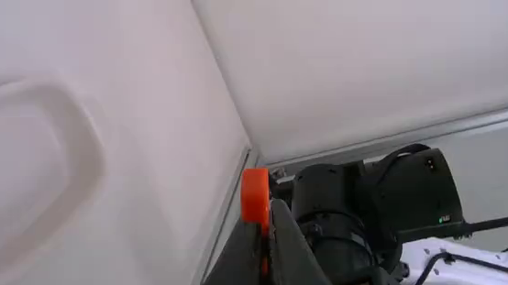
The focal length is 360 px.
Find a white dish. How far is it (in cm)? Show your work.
Location: (33, 157)
Edges: (33, 81), (33, 260)
Size in pixels = 260 - 81 = 179 px
True size ≈ 16.7 cm
Depth = focal length · true size / size in pixels = 360 · 16.7 / 179 = 33.6 cm
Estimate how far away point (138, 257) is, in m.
0.48
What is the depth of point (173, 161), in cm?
62.6
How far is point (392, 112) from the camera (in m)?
0.95
